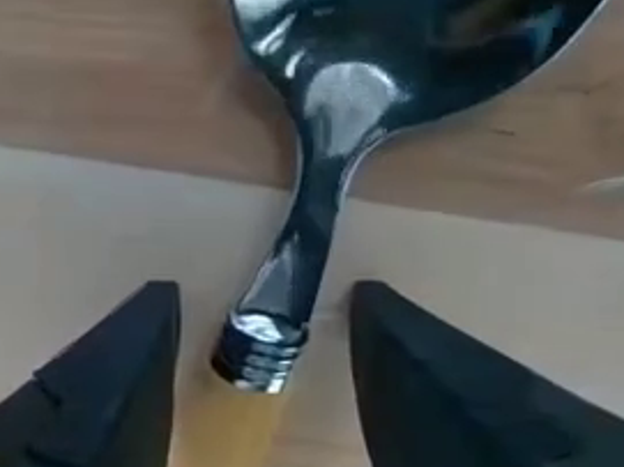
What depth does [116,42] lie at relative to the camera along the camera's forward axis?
81mm

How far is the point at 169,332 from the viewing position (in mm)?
89

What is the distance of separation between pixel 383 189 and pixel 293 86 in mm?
23

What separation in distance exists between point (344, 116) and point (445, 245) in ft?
0.096

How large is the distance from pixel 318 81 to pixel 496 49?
0.060 ft

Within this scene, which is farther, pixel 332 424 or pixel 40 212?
pixel 332 424

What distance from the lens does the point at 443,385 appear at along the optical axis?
0.260 feet

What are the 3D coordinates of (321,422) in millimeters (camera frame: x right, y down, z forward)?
(1, 28, 115)

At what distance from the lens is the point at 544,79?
3.64 inches

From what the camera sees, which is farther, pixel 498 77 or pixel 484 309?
pixel 484 309

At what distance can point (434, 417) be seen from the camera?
0.081 metres

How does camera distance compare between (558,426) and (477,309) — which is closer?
(558,426)

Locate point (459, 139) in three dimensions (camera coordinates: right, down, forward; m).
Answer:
(0.018, -0.012, 0.095)

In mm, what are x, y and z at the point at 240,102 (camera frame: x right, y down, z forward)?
(-9, -15, 87)

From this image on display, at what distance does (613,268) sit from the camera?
0.109m

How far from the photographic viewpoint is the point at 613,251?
0.107m

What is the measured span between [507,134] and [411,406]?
3.5 centimetres

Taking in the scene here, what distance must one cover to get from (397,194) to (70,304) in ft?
0.149

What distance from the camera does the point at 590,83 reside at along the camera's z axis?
94mm

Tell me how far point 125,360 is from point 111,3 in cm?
3.9

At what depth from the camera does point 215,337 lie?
10.3cm
